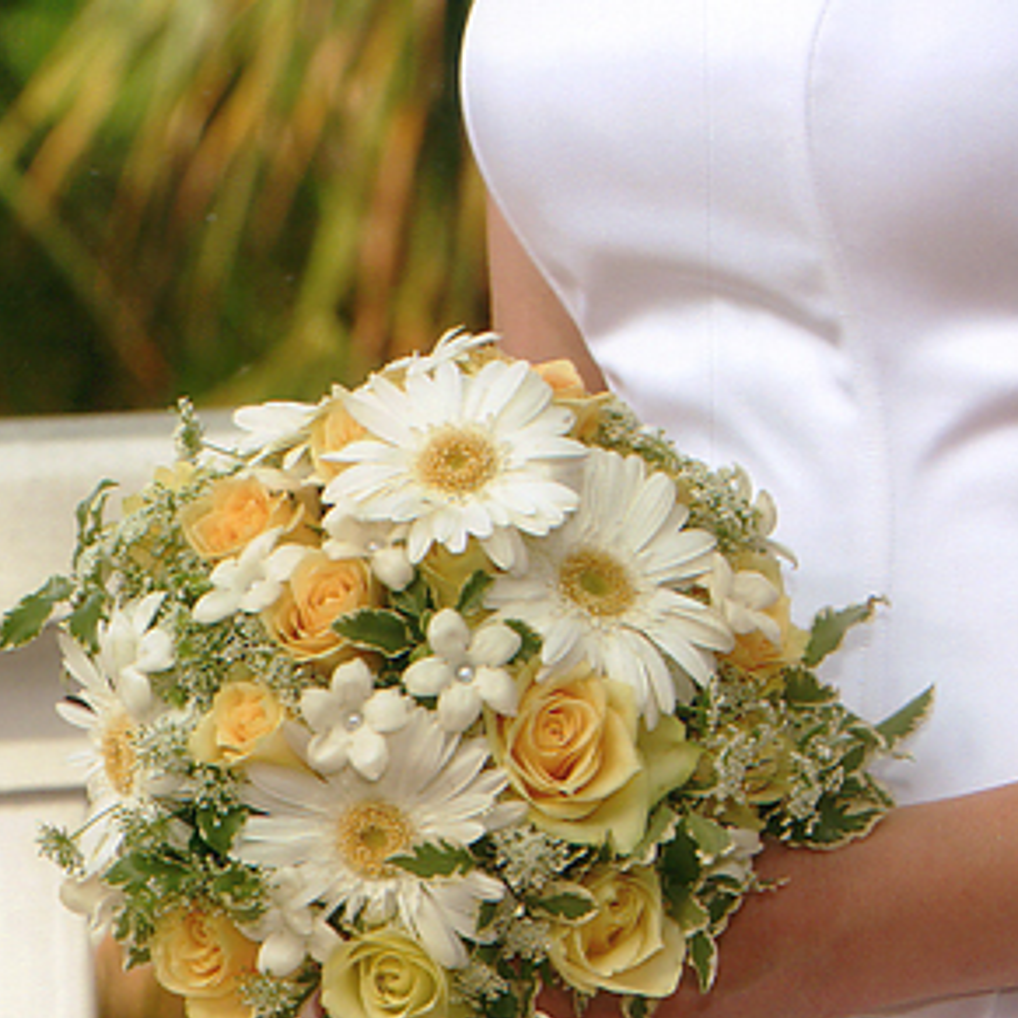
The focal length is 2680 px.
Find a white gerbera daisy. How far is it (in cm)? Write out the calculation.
Position in the image: (376, 834)
Endpoints: (243, 834), (488, 830)
Apparent size = sqrt((488 - 243)^2 + (834 - 830)^2) = 245 px
Real size: about 6.2 cm
Depth = focal length * real size / apparent size = 2680 * 6.2 / 245 = 67.8 cm
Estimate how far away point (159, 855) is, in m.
0.699
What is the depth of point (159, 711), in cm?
70.4
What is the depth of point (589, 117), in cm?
81.5
